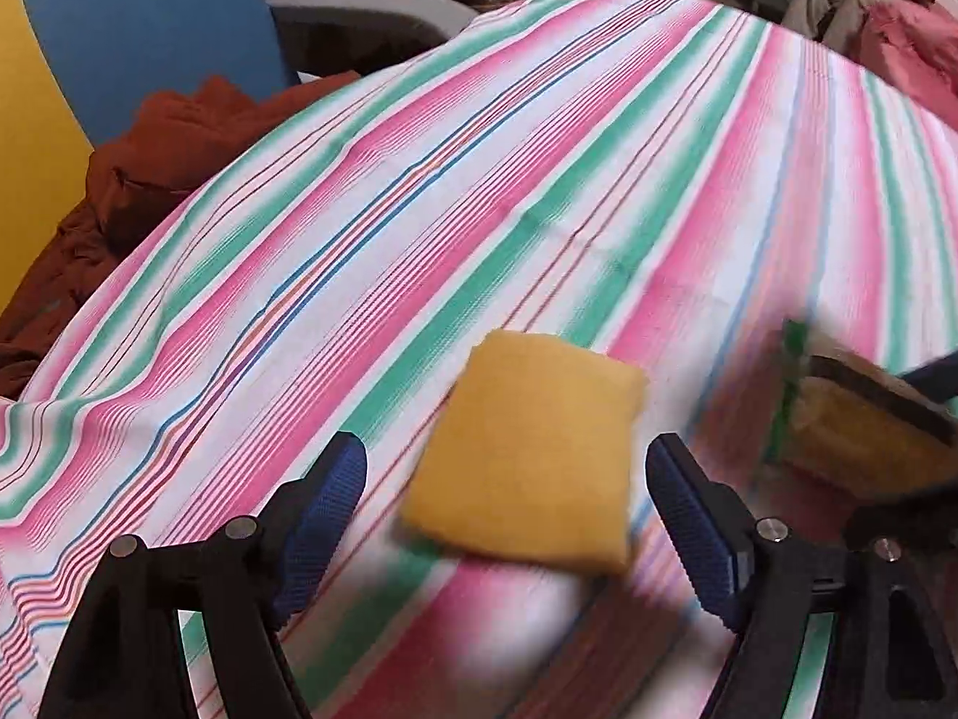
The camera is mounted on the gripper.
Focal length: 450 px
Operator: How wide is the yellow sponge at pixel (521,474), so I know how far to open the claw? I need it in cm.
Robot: 5.3 cm
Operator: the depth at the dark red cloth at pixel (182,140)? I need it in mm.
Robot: About 223 mm.
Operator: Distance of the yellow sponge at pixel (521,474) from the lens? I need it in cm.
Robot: 10.9 cm from the camera.
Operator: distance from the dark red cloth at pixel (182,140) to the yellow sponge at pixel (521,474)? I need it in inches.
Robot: Roughly 11.3 in.
